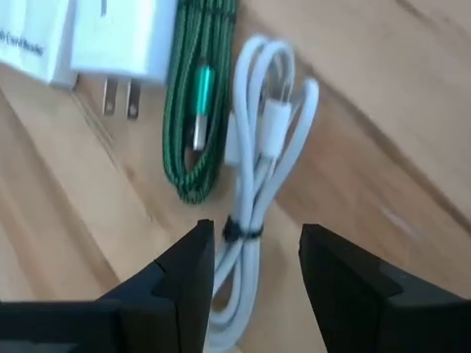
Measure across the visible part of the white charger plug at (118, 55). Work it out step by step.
True span ≈ 3.9 cm
Opposite edges: (72, 51), (168, 60)
Span in pixels = √((168 − 72)² + (60 − 51)²) = 96 px
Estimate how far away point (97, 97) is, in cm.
15.7
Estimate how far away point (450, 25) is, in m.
0.096
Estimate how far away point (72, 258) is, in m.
0.170
